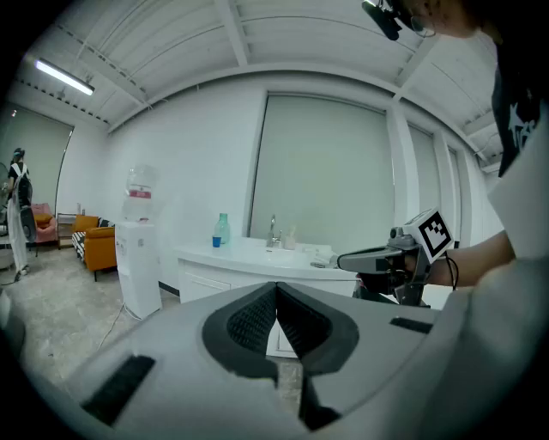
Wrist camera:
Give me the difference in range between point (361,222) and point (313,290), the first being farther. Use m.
1.13m

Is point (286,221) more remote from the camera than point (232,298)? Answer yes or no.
Yes

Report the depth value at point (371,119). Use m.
1.23m

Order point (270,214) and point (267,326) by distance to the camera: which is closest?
Point (267,326)

